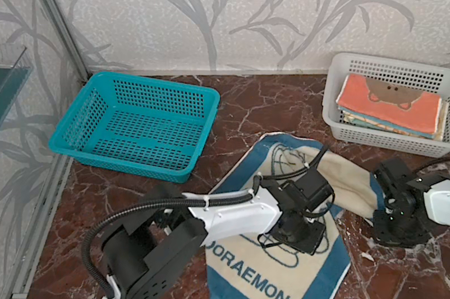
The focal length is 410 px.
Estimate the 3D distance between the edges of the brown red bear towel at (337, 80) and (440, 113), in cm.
28.0
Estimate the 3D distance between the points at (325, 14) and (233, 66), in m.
0.33
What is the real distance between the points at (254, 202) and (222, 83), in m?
0.66
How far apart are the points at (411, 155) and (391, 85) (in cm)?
20.5
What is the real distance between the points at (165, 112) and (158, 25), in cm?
24.7
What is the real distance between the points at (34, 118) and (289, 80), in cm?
69.2
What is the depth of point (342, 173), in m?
0.97
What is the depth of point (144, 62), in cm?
126.6
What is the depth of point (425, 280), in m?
0.86
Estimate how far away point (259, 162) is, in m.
1.05
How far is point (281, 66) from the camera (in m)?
1.29
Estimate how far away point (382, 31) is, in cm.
118.7
